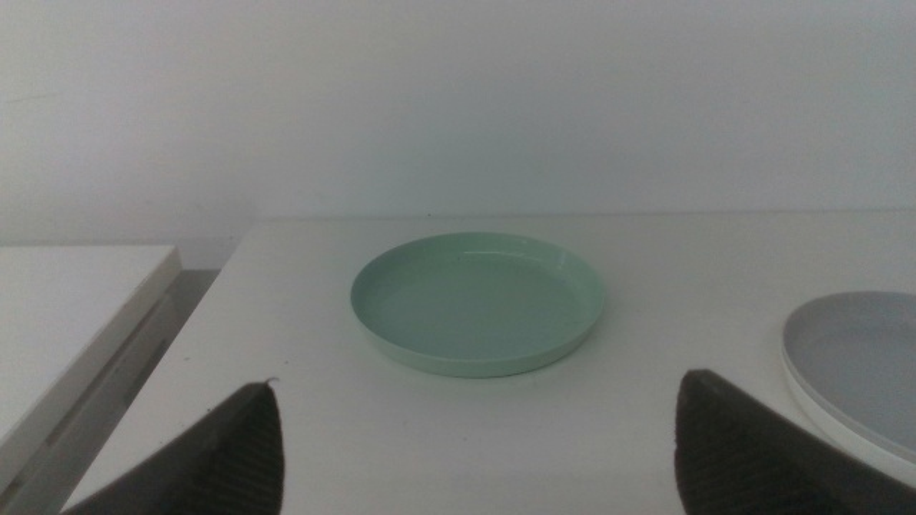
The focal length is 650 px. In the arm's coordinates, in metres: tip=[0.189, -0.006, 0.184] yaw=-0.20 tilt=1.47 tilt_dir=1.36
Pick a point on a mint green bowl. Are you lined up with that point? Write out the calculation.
Mint green bowl: at (477, 302)
Where the gripper would land, going straight down: below the picture
Offset right in the picture ≈ 0.013 m
Offset up in the picture ≈ 0.320 m
Picture right, in the arm's axes = (cos(yaw), sin(yaw)) = (cos(-0.20), sin(-0.20)) = (0.980, -0.199)
Picture up, in the arm's axes = (-sin(yaw), cos(yaw)) = (0.199, 0.980)
Move = offset right × picture right + offset up × picture up = 0.013 × (0.980, -0.199) + 0.320 × (0.199, 0.980) = (0.076, 0.311) m
Target = tip + move = (0.189, -0.006) + (0.076, 0.311) = (0.265, 0.305) m
Distance to move = √(0.076² + 0.311²) = 0.320 m
Lined up (within 0.02 m)? 0.320 ≥ 0.02, so no
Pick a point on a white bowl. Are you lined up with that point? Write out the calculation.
White bowl: at (839, 419)
Where the gripper would land, going straight down: below the picture
Offset right in the picture ≈ 0.196 m
Offset up in the picture ≈ 0.166 m
Picture right, in the arm's axes = (cos(yaw), sin(yaw)) = (cos(-0.20), sin(-0.20)) = (0.980, -0.199)
Picture up, in the arm's axes = (-sin(yaw), cos(yaw)) = (0.199, 0.980)
Move = offset right × picture right + offset up × picture up = 0.196 × (0.980, -0.199) + 0.166 × (0.199, 0.980) = (0.225, 0.124) m
Target = tip + move = (0.189, -0.006) + (0.225, 0.124) = (0.414, 0.118) m
Distance to move = √(0.225² + 0.124²) = 0.257 m
Lined up (within 0.02 m)? 0.257 ≥ 0.02, so no
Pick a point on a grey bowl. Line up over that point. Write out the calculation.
Grey bowl: at (866, 344)
Where the gripper would land, going straight down: below the picture
Offset right in the picture ≈ 0.266 m
Offset up in the picture ≈ 0.254 m
Picture right, in the arm's axes = (cos(yaw), sin(yaw)) = (cos(-0.20), sin(-0.20)) = (0.980, -0.199)
Picture up, in the arm's axes = (-sin(yaw), cos(yaw)) = (0.199, 0.980)
Move = offset right × picture right + offset up × picture up = 0.266 × (0.980, -0.199) + 0.254 × (0.199, 0.980) = (0.311, 0.196) m
Target = tip + move = (0.189, -0.006) + (0.311, 0.196) = (0.500, 0.190) m
Distance to move = √(0.311² + 0.196²) = 0.368 m
Lined up already (within 0.02 m)? 0.368 ≥ 0.02, so no
